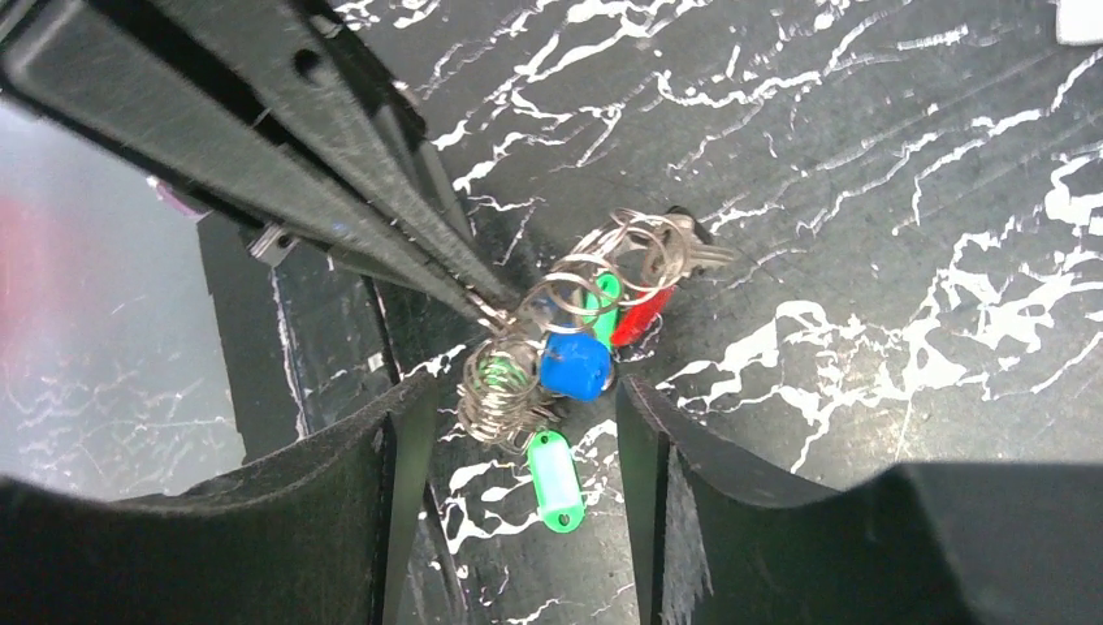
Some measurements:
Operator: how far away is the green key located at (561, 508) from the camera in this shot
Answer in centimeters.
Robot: About 27.3 centimeters.
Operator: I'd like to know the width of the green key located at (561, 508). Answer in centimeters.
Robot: About 2.2 centimeters.
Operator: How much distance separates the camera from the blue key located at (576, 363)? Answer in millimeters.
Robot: About 177 millimeters.
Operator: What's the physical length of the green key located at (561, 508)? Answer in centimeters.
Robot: About 4.8 centimeters.
